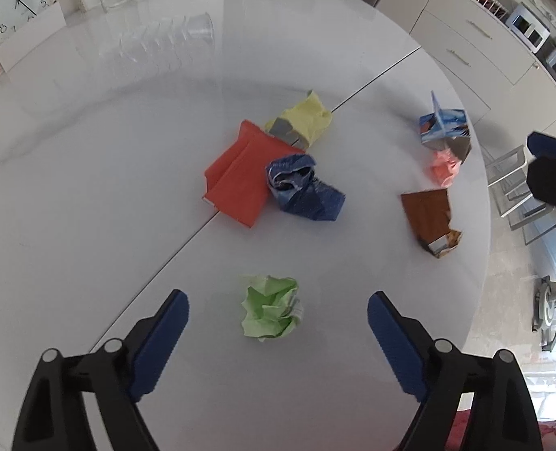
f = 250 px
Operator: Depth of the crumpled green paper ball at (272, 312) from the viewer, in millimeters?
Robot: 137 mm from the camera.
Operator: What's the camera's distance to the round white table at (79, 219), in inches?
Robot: 6.1 in from the camera.
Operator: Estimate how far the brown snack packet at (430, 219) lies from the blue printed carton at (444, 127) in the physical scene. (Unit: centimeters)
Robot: About 11.3 cm, straight-line.
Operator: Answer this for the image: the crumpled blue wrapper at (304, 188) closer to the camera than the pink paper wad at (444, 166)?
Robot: Yes.
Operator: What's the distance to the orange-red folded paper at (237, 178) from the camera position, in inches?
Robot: I'd estimate 6.4 in.
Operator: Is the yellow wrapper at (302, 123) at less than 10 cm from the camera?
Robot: No.
